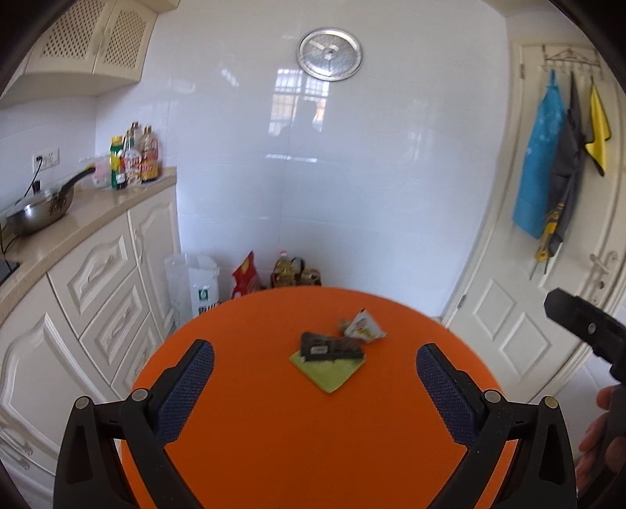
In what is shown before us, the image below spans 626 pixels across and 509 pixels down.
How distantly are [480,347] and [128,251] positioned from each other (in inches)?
75.00

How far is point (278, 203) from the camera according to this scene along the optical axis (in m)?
1.24

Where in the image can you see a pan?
[43,206]

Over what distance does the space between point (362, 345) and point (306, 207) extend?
99.4cm

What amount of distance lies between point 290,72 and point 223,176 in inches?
25.50

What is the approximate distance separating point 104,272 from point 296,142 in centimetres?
100.7

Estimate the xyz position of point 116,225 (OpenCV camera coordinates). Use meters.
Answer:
(-0.651, -0.123, 0.608)

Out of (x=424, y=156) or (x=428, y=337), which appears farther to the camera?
(x=424, y=156)

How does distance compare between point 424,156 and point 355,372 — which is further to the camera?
point 424,156

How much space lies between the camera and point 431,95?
0.95 m

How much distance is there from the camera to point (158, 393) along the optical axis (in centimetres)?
6.1

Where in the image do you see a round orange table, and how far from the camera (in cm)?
(297, 439), 21.7 cm

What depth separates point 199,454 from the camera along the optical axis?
0.578 ft

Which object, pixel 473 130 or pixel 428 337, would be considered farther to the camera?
pixel 473 130

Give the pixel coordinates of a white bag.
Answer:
(196, 284)

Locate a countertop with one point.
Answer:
(78,219)

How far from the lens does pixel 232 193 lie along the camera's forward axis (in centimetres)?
120.5

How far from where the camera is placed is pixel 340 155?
1.13 m

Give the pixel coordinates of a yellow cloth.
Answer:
[598, 135]

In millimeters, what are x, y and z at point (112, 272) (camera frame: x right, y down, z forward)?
(-670, 34, 611)

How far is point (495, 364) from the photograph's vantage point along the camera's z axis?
103.5 cm

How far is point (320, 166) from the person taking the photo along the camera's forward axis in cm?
115.7

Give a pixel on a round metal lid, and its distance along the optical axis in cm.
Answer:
[330,54], 86.5 cm
